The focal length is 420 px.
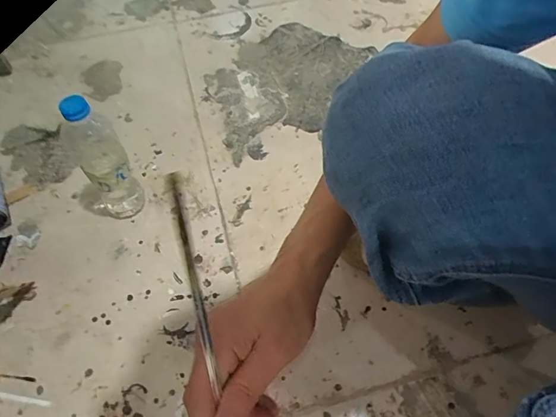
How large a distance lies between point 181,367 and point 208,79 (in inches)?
20.68

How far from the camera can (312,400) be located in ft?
1.715

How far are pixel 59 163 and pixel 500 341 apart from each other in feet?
2.384

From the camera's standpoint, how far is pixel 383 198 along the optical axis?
20.6cm

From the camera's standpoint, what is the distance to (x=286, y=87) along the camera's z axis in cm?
80.1

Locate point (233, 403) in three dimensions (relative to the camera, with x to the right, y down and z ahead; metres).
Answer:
(-0.030, 0.131, 0.282)

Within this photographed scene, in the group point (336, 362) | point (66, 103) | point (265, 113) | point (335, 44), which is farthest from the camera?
point (335, 44)

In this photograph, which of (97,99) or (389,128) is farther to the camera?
(97,99)

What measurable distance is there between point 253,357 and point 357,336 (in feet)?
1.031

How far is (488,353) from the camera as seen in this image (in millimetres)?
553

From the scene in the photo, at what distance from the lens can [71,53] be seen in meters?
0.844

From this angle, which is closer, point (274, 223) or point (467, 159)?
point (467, 159)

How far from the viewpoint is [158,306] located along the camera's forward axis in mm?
588

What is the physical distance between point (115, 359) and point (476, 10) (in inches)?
21.77

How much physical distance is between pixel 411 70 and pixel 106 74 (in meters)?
0.767

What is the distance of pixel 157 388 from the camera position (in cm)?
52.9

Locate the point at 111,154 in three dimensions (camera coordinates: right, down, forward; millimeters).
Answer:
(-231, -75, 583)

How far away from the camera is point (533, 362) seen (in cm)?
54.8

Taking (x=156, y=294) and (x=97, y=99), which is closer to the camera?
(x=156, y=294)

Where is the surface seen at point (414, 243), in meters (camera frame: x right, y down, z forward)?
(0.071, 0.018, 0.219)

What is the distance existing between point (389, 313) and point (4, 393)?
50.9 centimetres

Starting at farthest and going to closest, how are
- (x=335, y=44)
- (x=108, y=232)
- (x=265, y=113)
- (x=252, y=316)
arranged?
(x=335, y=44), (x=265, y=113), (x=108, y=232), (x=252, y=316)

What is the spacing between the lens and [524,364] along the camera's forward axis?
54.7 cm
